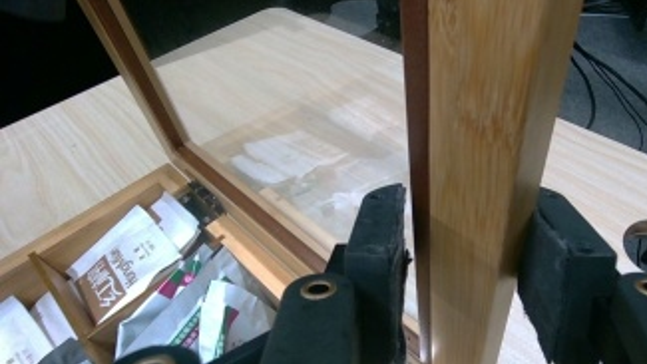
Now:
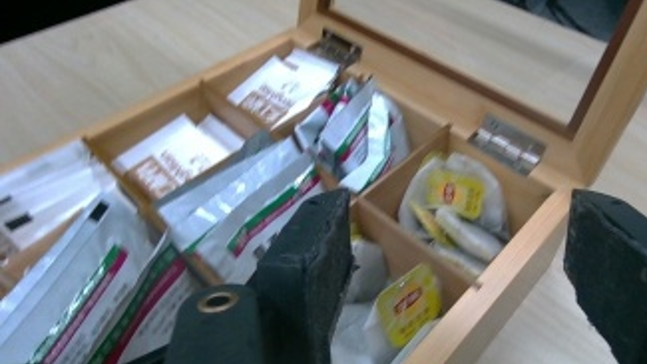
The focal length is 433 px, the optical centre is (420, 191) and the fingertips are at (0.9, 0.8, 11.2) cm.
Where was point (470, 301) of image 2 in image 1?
out of view
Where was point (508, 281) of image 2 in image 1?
out of view
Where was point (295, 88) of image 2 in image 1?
[149, 251]
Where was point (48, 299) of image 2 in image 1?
out of view
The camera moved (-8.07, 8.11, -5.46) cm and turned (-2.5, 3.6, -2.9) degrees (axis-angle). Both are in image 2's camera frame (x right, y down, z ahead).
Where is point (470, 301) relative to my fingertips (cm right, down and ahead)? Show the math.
Match in image 1: out of view, so can't triangulate
Depth ≈ 17.2 cm
Right of the camera = (x − centre x) × depth / focal length = (470 − 420) × 17.2 / 433 = 2.0 cm
Down from the camera = (y − centre y) × depth / focal length = (301 − 191) × 17.2 / 433 = 4.4 cm
From the fingertips = (right, down, depth) − fingertips = (2.0, 4.4, 17.2) − (0.9, 0.8, 11.2) = (1.1, 3.6, 6.0) cm
Between the fingers? no
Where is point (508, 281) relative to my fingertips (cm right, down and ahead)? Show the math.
Match in image 1: out of view, so can't triangulate
Depth ≈ 17.9 cm
Right of the camera = (x − centre x) × depth / focal length = (508 − 420) × 17.9 / 433 = 3.6 cm
Down from the camera = (y − centre y) × depth / focal length = (281 − 191) × 17.9 / 433 = 3.7 cm
From the fingertips = (right, down, depth) − fingertips = (3.6, 3.7, 17.9) − (0.9, 0.8, 11.2) = (2.7, 2.9, 6.7) cm
Between the fingers? no
